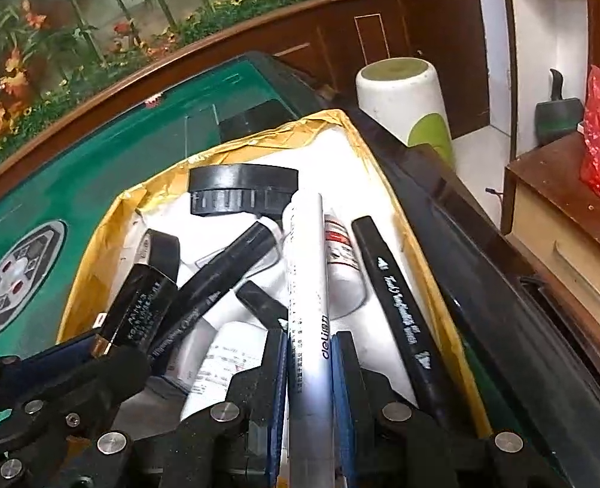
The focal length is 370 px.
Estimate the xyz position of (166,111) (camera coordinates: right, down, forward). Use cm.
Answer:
(-22.5, -22.4, 56.8)

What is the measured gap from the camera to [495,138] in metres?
1.446

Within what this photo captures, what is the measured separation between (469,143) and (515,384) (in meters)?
1.579

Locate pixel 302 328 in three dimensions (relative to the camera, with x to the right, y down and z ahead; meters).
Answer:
(0.001, 0.027, 0.117)

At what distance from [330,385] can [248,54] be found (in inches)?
27.15

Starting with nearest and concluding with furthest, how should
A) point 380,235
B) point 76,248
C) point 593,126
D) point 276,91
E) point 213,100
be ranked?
point 380,235 < point 76,248 < point 276,91 < point 213,100 < point 593,126

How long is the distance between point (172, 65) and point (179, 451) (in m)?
1.356

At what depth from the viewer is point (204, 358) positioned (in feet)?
0.471

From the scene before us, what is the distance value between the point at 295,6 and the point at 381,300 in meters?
1.354

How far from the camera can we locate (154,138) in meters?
0.484

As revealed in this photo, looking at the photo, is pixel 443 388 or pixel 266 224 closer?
pixel 443 388

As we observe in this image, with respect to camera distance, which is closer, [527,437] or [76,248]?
[527,437]

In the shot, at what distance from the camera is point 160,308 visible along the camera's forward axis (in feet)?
0.451

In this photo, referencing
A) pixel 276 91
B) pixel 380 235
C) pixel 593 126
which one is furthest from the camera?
pixel 593 126

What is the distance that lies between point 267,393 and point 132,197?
0.228m

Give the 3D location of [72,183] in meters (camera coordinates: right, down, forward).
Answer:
(-0.354, -0.096, 0.492)

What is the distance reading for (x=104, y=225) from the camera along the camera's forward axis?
240 mm

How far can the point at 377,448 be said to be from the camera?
0.227 ft

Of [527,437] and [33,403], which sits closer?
[33,403]

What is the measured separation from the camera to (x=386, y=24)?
3.873 ft

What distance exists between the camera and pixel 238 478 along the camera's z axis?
6.3cm

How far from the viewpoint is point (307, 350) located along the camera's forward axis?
11.2cm

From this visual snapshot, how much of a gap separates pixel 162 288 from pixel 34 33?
4.815 feet
